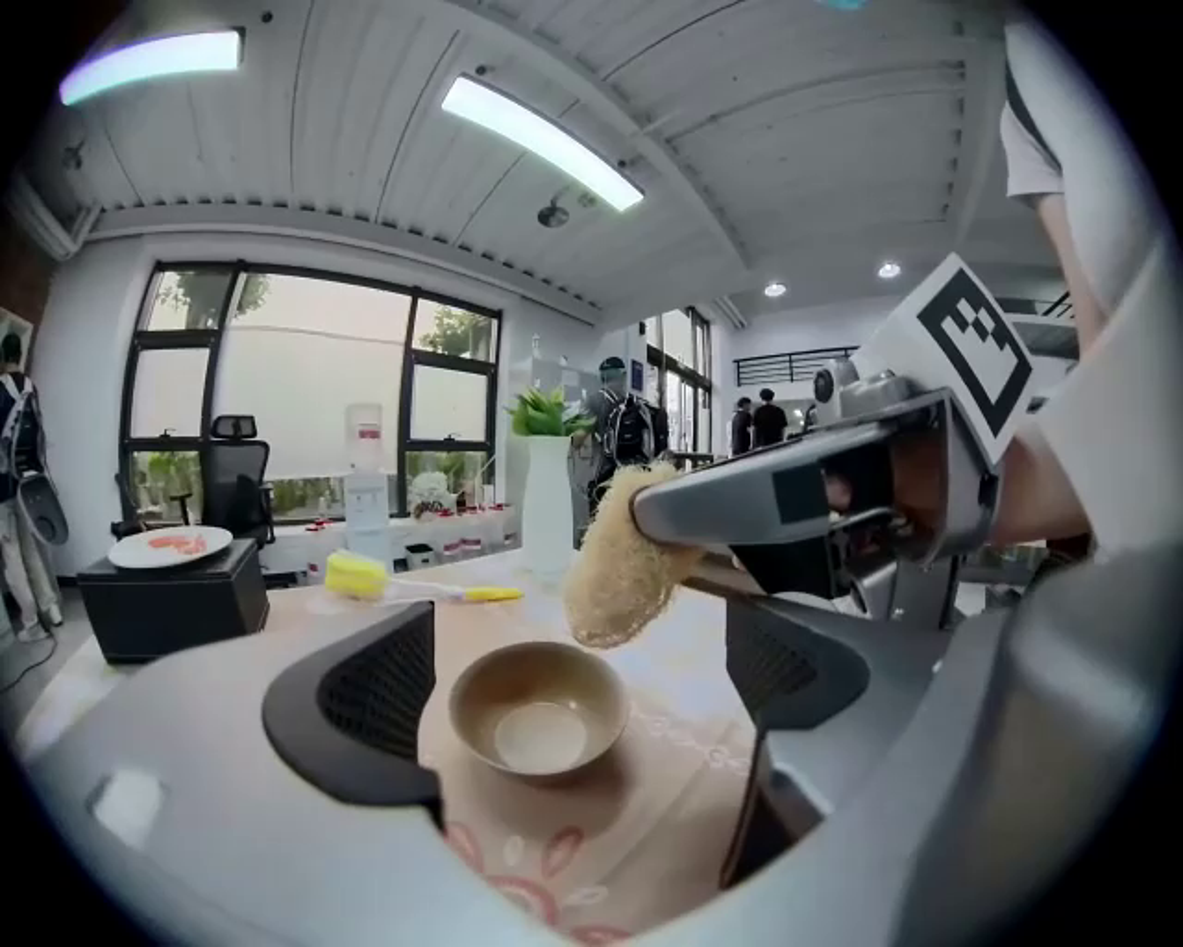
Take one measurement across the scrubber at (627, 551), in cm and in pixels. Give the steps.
True span ≈ 5.5 cm
Opposite edges: (586, 535), (689, 577)
Span in the image = √((689 - 586)² + (577 - 535)²) = 111 px
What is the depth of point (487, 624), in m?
0.300
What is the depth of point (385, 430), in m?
2.227
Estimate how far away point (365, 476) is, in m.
1.638
